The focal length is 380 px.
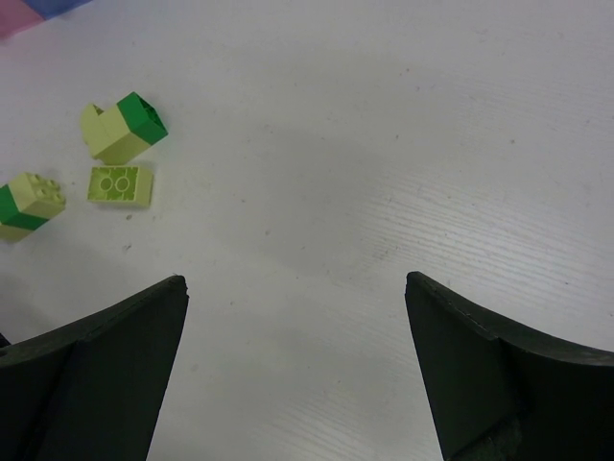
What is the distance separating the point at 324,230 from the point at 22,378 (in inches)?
9.73

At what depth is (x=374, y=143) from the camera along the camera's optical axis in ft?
1.009

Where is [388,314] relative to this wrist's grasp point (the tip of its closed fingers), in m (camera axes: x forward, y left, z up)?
(0.135, -0.064, -0.042)

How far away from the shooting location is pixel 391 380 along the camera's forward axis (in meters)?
0.276

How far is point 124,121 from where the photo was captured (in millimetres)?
316

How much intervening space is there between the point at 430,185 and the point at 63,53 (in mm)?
382

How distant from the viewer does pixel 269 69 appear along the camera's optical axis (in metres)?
0.336

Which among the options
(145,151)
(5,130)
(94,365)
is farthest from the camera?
(5,130)

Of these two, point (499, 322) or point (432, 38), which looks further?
point (432, 38)

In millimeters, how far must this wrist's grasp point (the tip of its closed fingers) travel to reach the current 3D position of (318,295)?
149

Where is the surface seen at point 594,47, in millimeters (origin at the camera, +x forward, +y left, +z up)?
(290, -221, 143)

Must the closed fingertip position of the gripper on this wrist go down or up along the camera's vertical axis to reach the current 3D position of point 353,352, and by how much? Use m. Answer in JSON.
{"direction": "down", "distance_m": 0.070}

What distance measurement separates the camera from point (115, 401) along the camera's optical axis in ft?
0.311

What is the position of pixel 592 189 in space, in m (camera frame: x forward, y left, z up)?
(0.273, -0.207, 0.032)

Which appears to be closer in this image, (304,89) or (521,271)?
(521,271)

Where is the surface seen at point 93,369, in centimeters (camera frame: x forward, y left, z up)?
(8.6, 4.9, -3.1)

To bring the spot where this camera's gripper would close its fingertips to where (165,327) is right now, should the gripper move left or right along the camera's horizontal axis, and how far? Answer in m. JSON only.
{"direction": "left", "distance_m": 0.043}

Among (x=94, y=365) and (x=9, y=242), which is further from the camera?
(x=9, y=242)

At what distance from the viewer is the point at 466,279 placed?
27.8cm

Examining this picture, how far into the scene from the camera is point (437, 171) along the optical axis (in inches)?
11.61

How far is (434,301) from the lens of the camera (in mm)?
114

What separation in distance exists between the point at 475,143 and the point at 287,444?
0.270 meters

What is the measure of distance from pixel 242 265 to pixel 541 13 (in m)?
0.316

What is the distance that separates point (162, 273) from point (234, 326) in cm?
7.8

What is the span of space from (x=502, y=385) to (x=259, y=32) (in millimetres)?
354

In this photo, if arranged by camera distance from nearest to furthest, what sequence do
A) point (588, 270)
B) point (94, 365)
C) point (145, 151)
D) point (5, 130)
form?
point (94, 365) → point (588, 270) → point (145, 151) → point (5, 130)

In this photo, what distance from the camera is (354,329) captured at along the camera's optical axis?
0.939 ft
